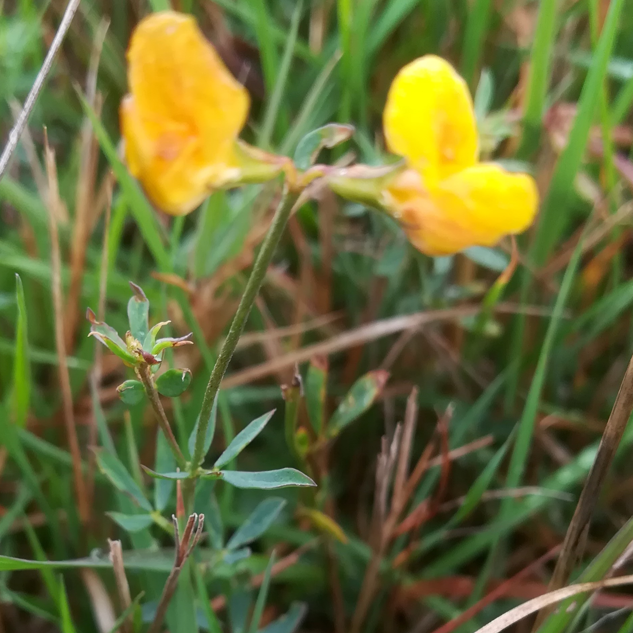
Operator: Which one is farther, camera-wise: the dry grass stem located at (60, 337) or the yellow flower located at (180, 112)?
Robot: the dry grass stem
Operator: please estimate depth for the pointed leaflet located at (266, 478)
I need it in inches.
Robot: ~3.7 in
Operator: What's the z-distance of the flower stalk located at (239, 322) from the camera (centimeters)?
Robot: ~8.6 cm
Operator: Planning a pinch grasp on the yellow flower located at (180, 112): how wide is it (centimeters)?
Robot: ~1.0 cm
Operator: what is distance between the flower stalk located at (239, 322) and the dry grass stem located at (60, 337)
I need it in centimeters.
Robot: ~4.1 cm
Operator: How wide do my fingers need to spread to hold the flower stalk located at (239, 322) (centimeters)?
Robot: ~0.1 cm
